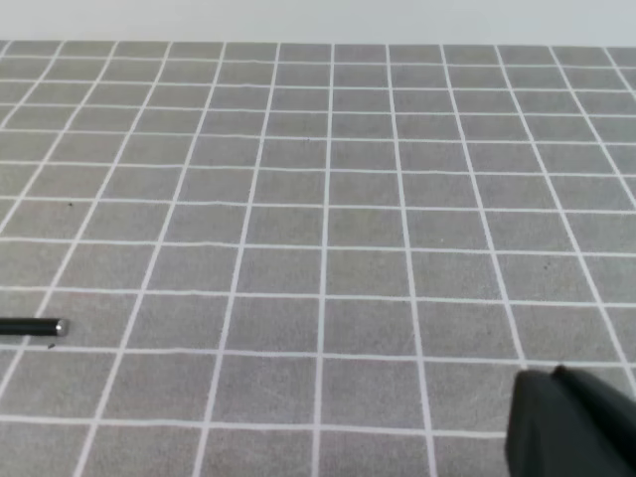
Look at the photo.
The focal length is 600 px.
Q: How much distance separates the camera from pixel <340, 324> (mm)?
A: approximately 331 millimeters
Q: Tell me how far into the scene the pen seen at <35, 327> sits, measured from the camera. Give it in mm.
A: approximately 317 millimeters
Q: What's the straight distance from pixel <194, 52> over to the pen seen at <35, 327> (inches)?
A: approximately 12.8 inches
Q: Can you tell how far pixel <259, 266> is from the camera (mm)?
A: approximately 359 millimeters
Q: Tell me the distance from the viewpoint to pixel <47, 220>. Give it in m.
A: approximately 0.381 meters
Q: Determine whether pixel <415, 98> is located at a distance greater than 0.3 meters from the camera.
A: yes
